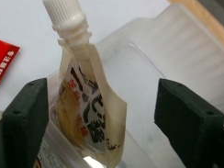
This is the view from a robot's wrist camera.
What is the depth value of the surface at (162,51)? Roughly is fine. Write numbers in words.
Eleven inches
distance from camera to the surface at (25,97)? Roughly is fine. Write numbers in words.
Three inches
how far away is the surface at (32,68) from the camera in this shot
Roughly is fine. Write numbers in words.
Ten inches
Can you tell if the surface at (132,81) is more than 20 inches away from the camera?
No
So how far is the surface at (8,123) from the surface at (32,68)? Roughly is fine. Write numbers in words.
Eight inches
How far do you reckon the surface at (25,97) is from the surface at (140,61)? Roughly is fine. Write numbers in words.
Nine inches
